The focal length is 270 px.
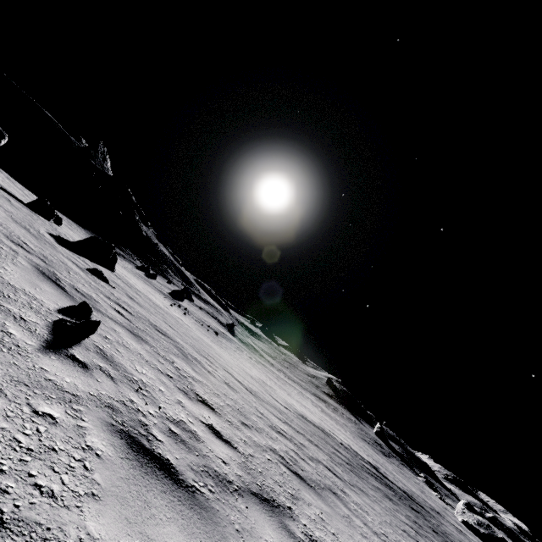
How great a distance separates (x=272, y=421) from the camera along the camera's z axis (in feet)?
28.6

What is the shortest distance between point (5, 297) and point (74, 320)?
77 centimetres

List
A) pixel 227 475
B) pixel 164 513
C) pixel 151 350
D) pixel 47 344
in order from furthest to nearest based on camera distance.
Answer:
pixel 151 350, pixel 227 475, pixel 47 344, pixel 164 513

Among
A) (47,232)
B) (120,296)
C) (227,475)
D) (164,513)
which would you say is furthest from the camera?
(47,232)

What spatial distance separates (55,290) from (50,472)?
3.86 m

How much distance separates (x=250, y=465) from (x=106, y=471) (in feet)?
8.75

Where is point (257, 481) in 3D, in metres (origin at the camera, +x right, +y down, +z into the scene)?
(-0.17, 2.77, 3.57)

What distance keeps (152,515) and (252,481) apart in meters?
2.08

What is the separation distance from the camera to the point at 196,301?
5150 cm

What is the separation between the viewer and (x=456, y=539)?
1556 centimetres

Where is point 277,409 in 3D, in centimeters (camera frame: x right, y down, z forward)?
(28, 614, 1202)

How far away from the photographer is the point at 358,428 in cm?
5519

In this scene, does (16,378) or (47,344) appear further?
(47,344)

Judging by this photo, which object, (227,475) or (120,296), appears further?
(120,296)

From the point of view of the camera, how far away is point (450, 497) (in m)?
56.0

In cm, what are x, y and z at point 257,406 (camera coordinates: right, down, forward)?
(-45, 463, 930)

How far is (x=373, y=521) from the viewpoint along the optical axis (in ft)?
21.4

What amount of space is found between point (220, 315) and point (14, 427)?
57522mm

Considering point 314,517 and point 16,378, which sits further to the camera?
point 314,517

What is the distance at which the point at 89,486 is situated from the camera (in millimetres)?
1604

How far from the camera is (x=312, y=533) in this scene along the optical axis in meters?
3.39

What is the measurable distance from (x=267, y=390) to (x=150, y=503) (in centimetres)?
1495

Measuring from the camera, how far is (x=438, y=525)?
15.5 meters
